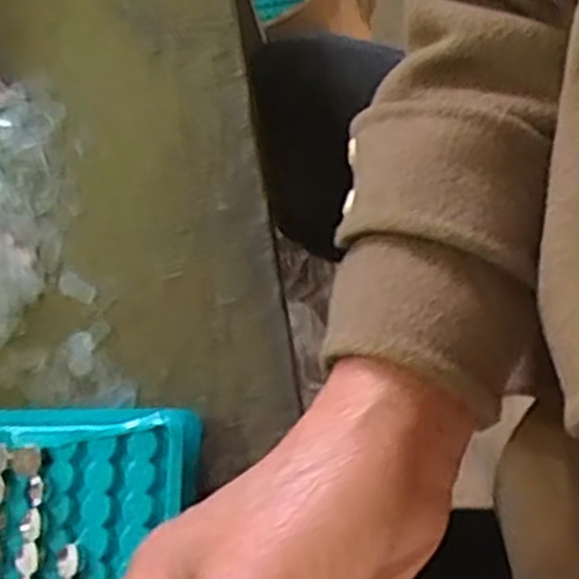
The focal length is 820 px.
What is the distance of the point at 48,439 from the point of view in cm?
34.3

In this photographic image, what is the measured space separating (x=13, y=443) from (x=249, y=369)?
9.5 centimetres

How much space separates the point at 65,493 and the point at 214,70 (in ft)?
0.635

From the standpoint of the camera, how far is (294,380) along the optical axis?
369 millimetres

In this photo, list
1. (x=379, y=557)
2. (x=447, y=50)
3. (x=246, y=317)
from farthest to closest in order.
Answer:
(x=246, y=317) → (x=447, y=50) → (x=379, y=557)

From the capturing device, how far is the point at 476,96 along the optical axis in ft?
0.938

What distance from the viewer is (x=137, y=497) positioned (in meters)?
0.337

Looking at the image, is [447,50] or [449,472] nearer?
[449,472]

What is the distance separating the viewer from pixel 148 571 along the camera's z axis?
260mm

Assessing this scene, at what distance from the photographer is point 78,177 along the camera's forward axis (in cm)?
39.0

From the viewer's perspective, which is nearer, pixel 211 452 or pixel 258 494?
pixel 258 494

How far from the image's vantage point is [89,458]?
1.117 feet

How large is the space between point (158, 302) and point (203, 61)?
11.7 cm

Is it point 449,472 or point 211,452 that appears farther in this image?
point 211,452

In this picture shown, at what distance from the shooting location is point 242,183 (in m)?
0.380

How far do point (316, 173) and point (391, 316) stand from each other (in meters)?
0.265

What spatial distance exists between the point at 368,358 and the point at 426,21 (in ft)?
0.460

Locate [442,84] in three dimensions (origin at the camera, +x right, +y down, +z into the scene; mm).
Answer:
(58, -77, 297)

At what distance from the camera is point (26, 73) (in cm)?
39.4

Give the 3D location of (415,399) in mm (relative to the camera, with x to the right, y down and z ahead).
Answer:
(38, 32, 251)

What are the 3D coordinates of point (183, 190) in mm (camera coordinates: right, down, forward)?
(-49, -47, 386)

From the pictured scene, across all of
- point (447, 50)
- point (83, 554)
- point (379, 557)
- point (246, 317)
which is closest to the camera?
point (379, 557)

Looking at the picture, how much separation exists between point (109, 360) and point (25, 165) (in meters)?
0.099
